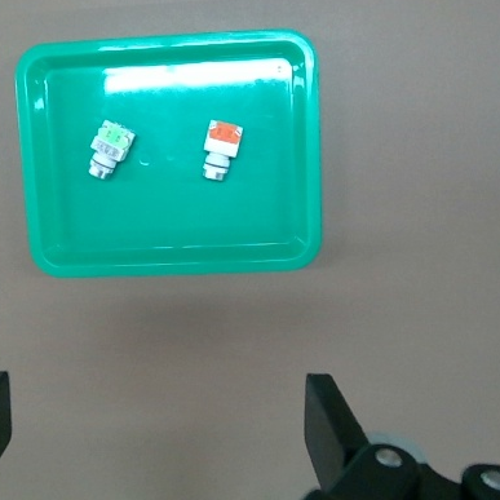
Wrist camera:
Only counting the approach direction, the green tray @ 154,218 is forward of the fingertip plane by 16.8in.
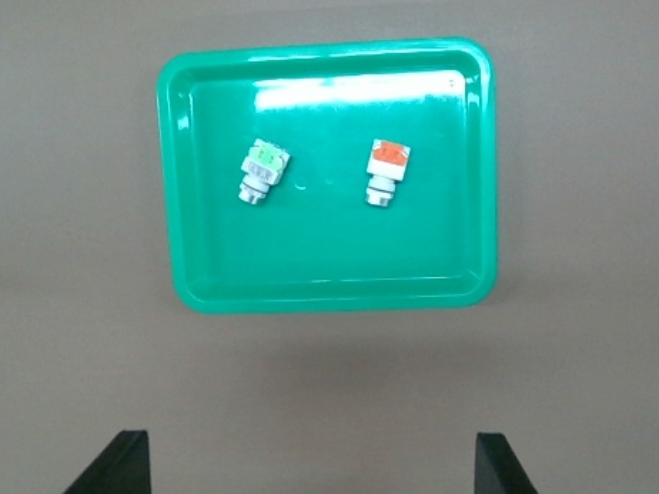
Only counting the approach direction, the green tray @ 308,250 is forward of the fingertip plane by 16.8in.
